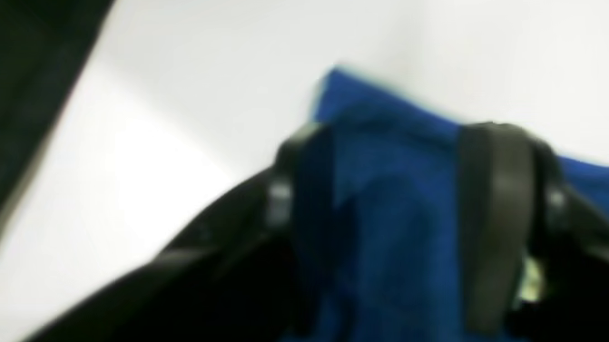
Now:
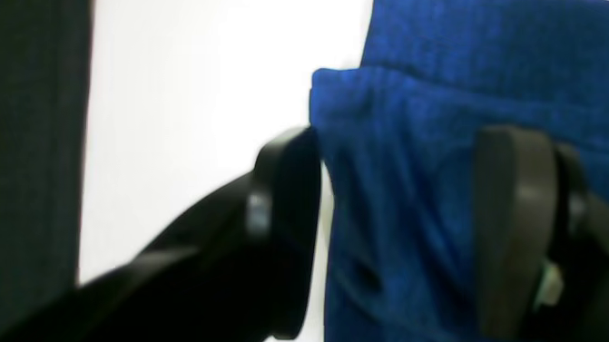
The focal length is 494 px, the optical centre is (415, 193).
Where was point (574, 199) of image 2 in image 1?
on the gripper
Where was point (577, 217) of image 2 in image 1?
on the gripper
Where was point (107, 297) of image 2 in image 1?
on the gripper
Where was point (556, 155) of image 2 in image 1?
on the gripper
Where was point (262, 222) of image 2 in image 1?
on the gripper
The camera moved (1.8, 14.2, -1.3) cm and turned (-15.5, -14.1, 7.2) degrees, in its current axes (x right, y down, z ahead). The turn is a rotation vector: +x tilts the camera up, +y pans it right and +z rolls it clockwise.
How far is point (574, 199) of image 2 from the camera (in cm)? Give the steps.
Same point in image 1: it moves with the camera, so can't triangulate
Depth ≈ 8.7 cm
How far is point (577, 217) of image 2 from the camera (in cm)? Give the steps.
Same point in image 1: it moves with the camera, so can't triangulate
Depth ≈ 8.6 cm
